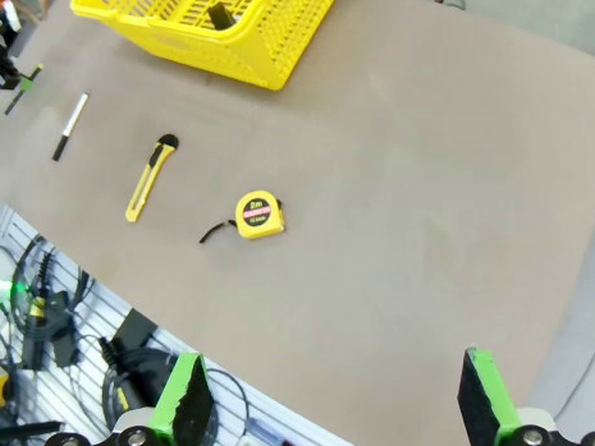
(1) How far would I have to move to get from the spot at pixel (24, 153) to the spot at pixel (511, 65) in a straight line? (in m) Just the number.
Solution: 0.880
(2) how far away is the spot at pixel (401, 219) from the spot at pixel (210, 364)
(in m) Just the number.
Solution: 0.405
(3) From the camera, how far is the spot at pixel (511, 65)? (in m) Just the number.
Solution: 0.560
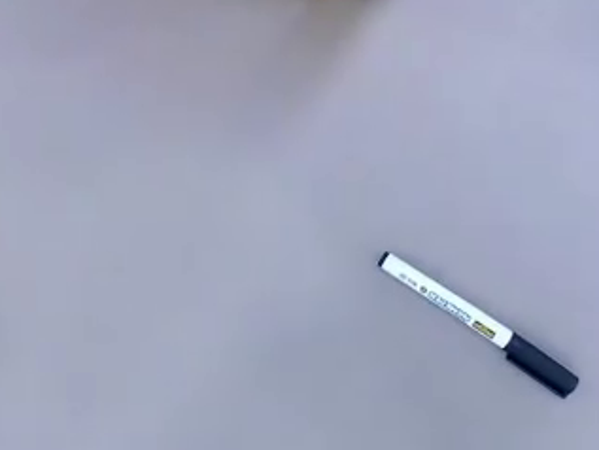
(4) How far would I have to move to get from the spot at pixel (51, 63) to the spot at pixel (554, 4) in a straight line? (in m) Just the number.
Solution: 0.321
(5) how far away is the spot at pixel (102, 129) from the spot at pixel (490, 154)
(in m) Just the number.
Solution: 0.239
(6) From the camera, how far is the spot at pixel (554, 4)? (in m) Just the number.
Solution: 0.379
